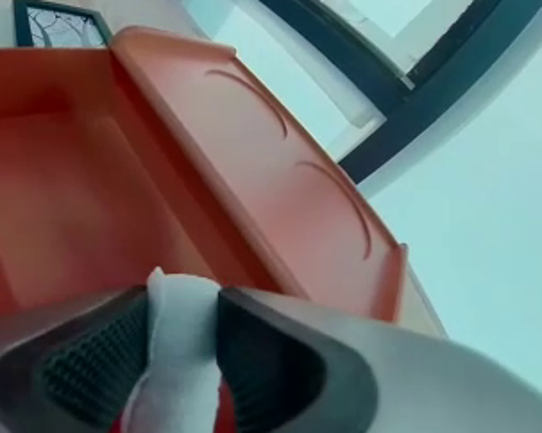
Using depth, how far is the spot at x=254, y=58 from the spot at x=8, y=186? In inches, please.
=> About 34.0 in
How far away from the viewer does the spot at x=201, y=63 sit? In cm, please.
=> About 19.5 cm
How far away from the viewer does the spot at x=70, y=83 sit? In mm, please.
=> About 126 mm
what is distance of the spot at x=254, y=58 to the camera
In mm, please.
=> About 794 mm
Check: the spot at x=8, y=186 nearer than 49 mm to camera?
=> No
